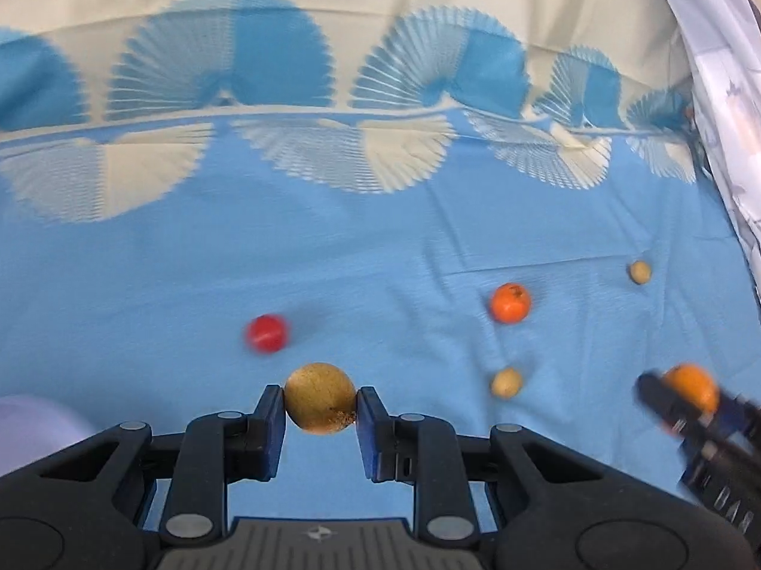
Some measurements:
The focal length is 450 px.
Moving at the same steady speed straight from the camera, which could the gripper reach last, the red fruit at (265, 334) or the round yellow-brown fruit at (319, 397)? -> the red fruit
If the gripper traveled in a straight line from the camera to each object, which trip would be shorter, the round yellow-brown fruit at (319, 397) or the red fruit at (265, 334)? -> the round yellow-brown fruit
